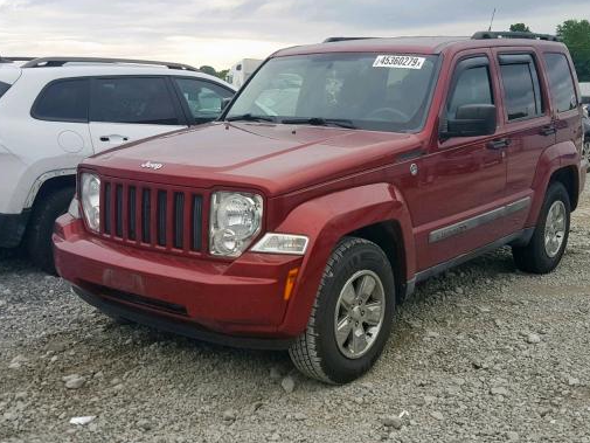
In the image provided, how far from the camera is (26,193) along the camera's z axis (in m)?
5.69

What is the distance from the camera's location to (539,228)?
600 centimetres

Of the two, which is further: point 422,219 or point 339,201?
point 422,219

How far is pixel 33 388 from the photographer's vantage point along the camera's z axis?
399 centimetres

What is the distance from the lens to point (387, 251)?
4.37 metres

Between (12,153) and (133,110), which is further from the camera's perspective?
(133,110)

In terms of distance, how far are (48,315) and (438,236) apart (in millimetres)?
2753

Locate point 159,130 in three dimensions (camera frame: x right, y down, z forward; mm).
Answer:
(-1238, -833, 6682)

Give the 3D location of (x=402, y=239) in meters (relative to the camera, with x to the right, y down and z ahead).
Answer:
(0.63, 0.10, 4.24)

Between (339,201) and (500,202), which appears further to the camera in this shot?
(500,202)

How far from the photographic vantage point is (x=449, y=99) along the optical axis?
15.4 feet

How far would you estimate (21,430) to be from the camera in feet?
11.6

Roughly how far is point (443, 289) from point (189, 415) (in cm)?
269

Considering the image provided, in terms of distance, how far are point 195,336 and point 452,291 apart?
259 centimetres

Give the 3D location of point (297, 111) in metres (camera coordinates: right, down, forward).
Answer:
(0.02, -0.75, 4.95)

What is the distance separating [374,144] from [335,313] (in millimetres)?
1034

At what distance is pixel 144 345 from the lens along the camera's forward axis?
181 inches

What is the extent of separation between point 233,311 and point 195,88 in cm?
412

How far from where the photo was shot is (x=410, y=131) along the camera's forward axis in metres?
4.46

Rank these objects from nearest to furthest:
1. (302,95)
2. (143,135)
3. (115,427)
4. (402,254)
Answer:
1. (115,427)
2. (402,254)
3. (302,95)
4. (143,135)

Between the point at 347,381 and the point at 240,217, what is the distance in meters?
1.11

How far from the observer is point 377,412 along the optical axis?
12.2 ft

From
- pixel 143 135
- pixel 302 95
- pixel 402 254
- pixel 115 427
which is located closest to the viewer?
pixel 115 427
